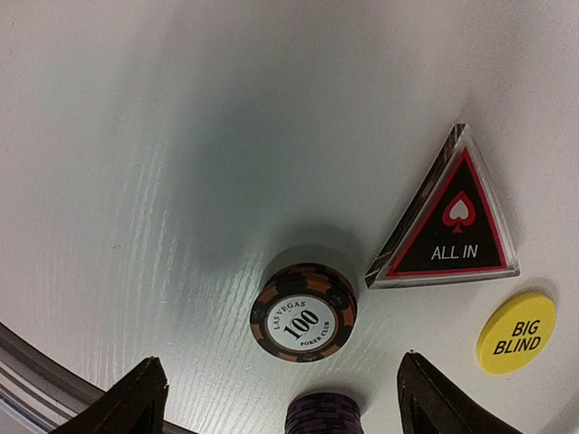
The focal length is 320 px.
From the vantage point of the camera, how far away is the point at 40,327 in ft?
0.475

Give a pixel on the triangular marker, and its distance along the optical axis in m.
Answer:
[445,220], 0.108 m

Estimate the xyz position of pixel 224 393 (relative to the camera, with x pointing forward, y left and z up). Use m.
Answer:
(0.146, 0.034, -0.092)

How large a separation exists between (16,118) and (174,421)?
0.192 metres

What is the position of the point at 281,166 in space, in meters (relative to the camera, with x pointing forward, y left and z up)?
(0.112, 0.003, 0.018)

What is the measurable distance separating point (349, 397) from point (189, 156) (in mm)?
137

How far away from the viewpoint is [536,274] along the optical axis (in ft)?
0.395

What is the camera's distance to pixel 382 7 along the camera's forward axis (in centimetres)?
9.4

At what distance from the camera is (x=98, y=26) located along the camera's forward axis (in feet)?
0.322

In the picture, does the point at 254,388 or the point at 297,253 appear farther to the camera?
the point at 254,388

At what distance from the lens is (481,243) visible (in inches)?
4.32

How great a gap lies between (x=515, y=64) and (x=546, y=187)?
0.179 feet

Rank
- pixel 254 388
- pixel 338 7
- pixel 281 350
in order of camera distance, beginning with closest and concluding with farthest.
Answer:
1. pixel 338 7
2. pixel 281 350
3. pixel 254 388

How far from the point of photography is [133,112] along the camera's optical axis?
0.108 m

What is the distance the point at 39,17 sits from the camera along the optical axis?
0.313ft

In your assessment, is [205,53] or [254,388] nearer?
[205,53]

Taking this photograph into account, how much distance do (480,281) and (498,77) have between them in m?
0.087

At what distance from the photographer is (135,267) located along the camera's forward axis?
0.127 meters
